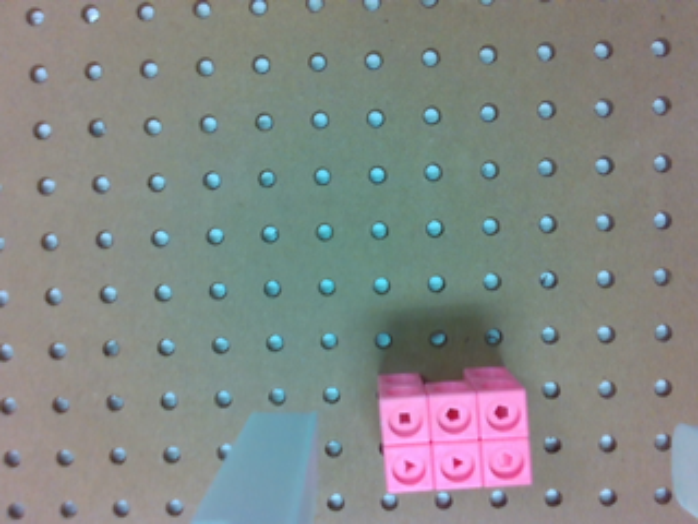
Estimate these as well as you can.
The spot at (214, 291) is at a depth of 31 centimeters.
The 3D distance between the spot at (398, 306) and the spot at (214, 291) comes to 9 centimeters.
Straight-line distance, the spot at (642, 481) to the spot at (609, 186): 14 centimeters.
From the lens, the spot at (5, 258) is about 31 centimeters away.
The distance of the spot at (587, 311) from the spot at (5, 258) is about 27 centimeters.
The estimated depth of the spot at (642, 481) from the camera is 31 centimeters.
